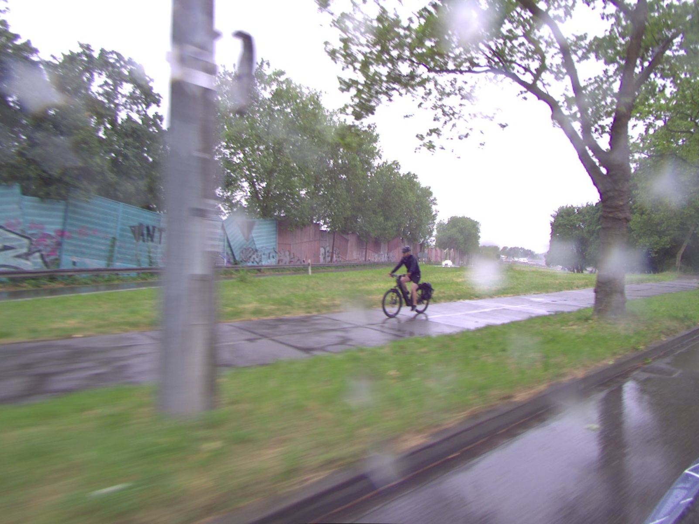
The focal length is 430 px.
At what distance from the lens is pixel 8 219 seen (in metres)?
20.0

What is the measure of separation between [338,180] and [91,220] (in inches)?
1136

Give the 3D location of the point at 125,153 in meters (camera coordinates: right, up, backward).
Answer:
(-13.98, 6.50, -26.96)

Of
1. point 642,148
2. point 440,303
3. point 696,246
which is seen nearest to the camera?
point 440,303

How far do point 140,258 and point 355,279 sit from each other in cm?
1338

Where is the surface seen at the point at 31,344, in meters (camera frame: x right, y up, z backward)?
(-5.13, -1.28, -7.02)

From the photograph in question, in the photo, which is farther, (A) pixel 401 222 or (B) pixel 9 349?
(A) pixel 401 222

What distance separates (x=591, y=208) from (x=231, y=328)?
78.4m

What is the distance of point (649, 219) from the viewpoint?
194 ft

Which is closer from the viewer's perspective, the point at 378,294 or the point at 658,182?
the point at 378,294

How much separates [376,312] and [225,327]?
4363 mm

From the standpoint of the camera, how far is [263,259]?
39435 millimetres

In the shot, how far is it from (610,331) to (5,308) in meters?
14.5

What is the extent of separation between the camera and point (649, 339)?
24.0 ft

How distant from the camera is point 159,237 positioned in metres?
28.5

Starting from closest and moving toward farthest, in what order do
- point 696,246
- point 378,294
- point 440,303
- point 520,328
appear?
point 520,328, point 440,303, point 378,294, point 696,246

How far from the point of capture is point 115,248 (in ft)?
82.6

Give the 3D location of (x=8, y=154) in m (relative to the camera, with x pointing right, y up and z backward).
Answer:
(-15.65, 4.75, -19.90)

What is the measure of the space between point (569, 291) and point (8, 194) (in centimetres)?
2630

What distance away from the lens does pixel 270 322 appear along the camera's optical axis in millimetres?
9641

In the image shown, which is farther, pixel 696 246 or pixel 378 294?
pixel 696 246

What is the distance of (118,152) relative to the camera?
89.1 feet

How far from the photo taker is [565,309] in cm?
1233
